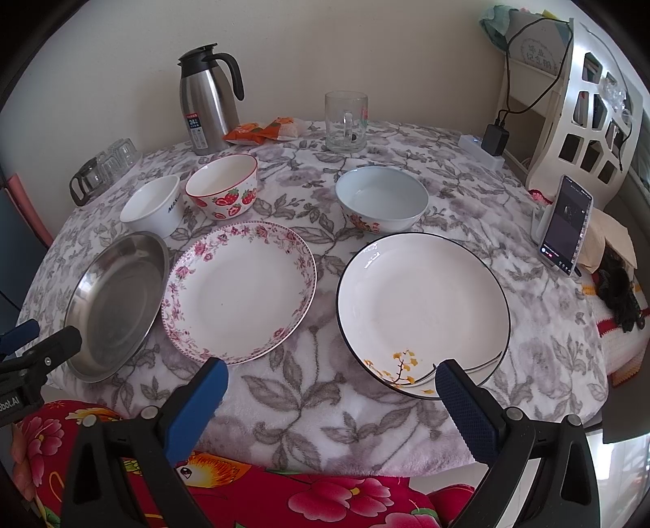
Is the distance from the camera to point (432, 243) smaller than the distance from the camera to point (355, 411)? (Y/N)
N.
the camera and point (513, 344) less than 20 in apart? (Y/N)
Y.
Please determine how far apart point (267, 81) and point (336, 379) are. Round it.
27 in.
